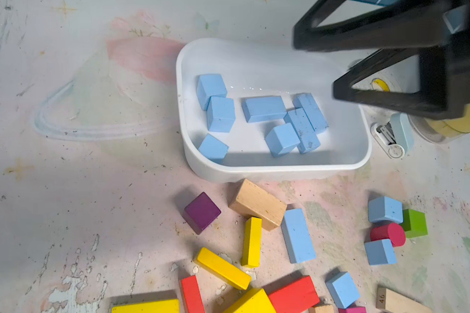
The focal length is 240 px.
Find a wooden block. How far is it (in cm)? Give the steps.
Location: (253, 202)
Endpoints: (236, 192), (282, 220)
Size in the image = √((282 − 236)² + (220 − 192)²) = 54 px
True size ≈ 6.1 cm
Distance from the camera = focal length × true size ÷ size in the image = 240 × 6.1 ÷ 54 = 27.1 cm
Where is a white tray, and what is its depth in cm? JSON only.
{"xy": [260, 70], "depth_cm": 35.2}
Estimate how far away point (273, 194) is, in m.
0.327
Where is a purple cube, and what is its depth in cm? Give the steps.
Location: (200, 214)
Endpoints: (190, 202), (210, 223)
Size in the image = √((210 − 190)² + (223 − 202)²) = 29 px
True size ≈ 2.9 cm
Distance from the camera = focal length × true size ÷ size in the image = 240 × 2.9 ÷ 29 = 24.0 cm
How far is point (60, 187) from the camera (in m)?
0.256
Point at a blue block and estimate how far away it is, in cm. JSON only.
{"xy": [294, 227], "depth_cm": 30.2}
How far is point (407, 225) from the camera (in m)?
0.343
